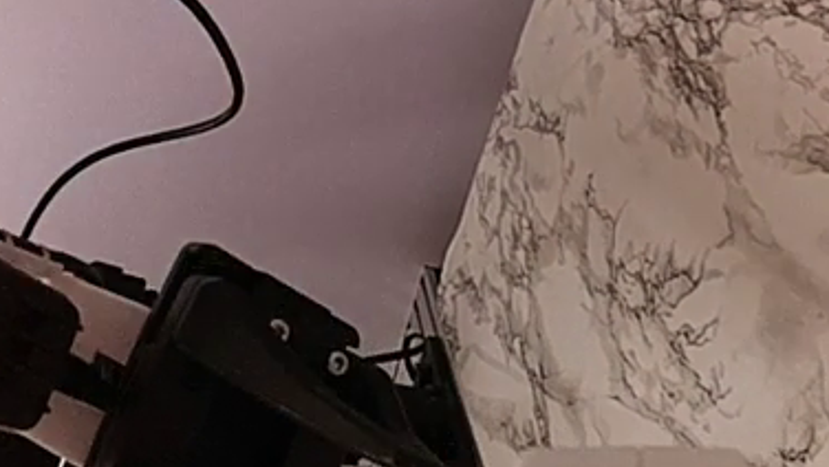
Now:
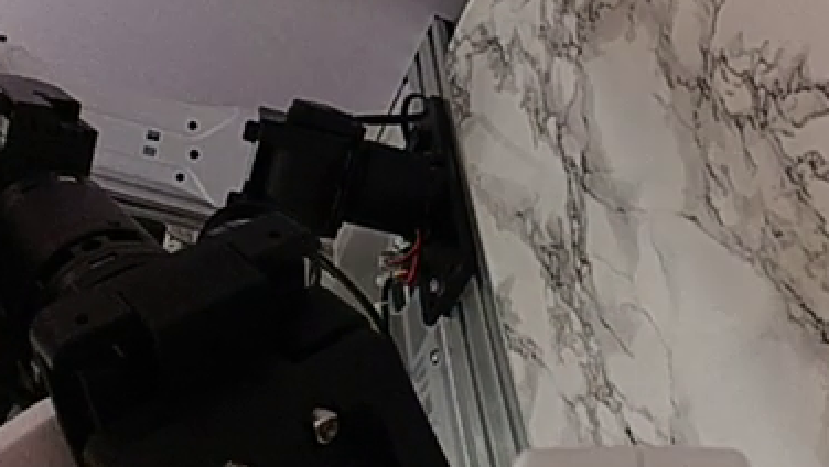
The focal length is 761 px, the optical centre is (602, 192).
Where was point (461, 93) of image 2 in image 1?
[451, 330]
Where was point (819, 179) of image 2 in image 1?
[691, 345]
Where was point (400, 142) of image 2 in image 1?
[407, 379]
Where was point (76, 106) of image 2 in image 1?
moved
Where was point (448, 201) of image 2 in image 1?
[449, 424]
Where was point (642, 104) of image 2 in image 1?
[575, 314]
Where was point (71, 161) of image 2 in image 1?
moved
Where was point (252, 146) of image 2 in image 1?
hidden
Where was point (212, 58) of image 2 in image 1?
hidden
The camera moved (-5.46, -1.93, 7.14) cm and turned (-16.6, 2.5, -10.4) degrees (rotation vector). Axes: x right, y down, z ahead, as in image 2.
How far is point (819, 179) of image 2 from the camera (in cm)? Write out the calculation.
Match in image 1: (691, 345)
Lens distortion: small
With the camera's turn undone = (691, 345) rotated by (16.6, -2.5, 10.4) degrees = (648, 134)
Disparity in x = 648 - 819 = -171 px
Pixels from centre = 648 - 602 = 46 px
Depth = (focal length * move right - pixels from centre * move ahead) / disparity = (761 * (-5.46) - 46 * 7.14) / (-171) = (-4155.06 - 328.44) / (-171) = -4483.5 / (-171) = 26.2 cm
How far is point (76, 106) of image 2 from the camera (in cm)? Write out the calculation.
Match in image 1: it moved, so can't triangulate
Estimated depth ~ 21.7 cm
